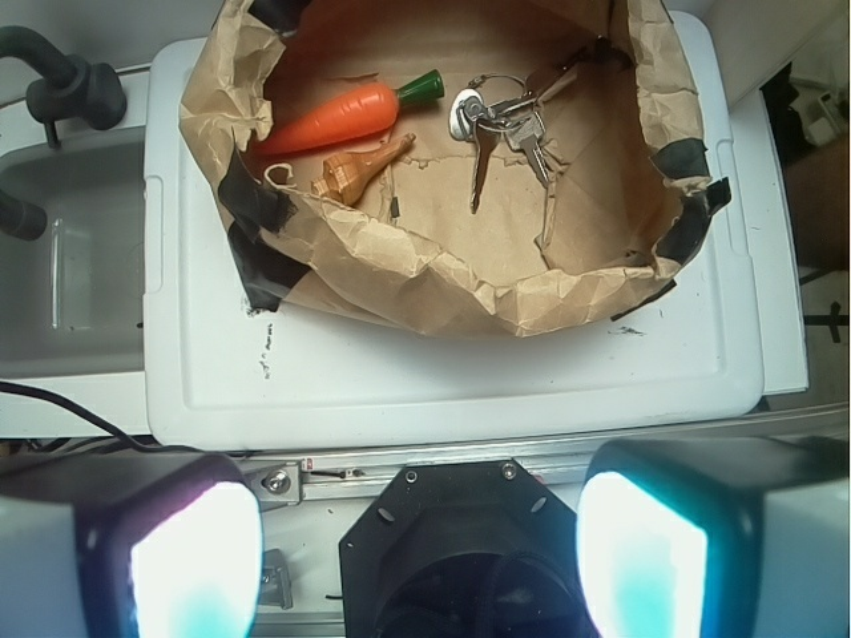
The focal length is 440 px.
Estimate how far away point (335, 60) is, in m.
0.294
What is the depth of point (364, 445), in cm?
27.6
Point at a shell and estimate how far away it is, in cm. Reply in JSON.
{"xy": [358, 170], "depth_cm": 27.0}
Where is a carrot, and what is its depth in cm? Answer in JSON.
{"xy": [339, 120], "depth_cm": 28.2}
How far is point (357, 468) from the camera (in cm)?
27.7
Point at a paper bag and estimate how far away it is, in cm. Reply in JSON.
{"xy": [438, 286], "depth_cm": 18.1}
